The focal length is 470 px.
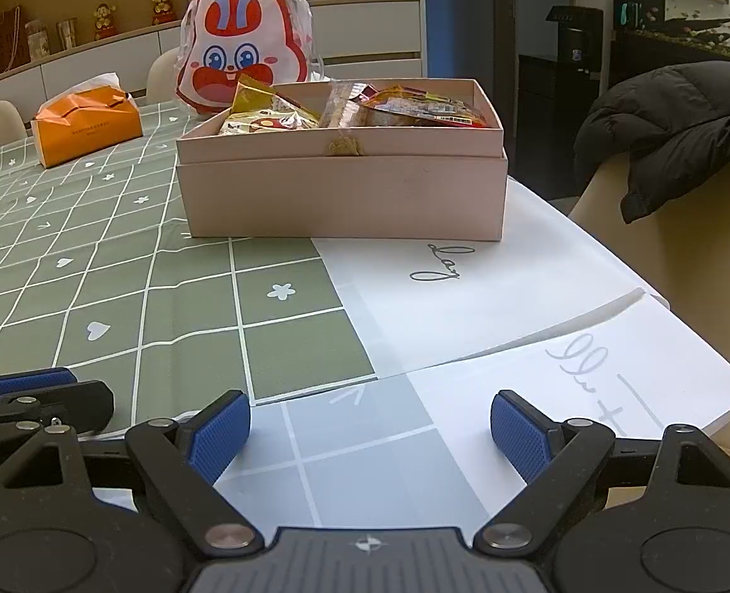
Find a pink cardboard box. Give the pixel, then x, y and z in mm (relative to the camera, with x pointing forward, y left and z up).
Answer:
(343, 189), at (265, 12, 61)

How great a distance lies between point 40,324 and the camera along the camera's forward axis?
0.221m

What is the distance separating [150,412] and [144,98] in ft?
4.561

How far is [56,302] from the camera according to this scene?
0.785 feet

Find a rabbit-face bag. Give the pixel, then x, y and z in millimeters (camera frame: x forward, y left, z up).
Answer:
(245, 39), at (564, 166, 352)

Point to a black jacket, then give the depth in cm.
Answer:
(723, 100), 39.7 cm

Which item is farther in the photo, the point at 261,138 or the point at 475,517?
the point at 261,138

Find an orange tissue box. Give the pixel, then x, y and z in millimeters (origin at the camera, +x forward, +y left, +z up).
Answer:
[85,125], at (531, 383, 232)

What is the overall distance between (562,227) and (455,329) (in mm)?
130

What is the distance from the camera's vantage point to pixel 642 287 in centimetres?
22.1

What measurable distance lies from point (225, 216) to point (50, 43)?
65.06 inches

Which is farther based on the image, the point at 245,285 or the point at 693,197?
the point at 693,197

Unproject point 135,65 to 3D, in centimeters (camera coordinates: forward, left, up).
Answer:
(121.2, 71.8, 71.5)

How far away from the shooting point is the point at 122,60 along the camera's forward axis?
119.1cm

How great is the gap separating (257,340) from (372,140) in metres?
0.125

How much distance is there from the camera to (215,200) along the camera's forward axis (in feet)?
0.910

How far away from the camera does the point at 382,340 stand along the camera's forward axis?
0.661ft

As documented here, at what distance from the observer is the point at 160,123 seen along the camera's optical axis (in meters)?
0.644

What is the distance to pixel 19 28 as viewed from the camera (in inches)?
45.81

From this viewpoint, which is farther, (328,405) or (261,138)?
(261,138)

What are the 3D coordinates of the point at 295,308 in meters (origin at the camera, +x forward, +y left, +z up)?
(0.223, 0.033, -0.006)
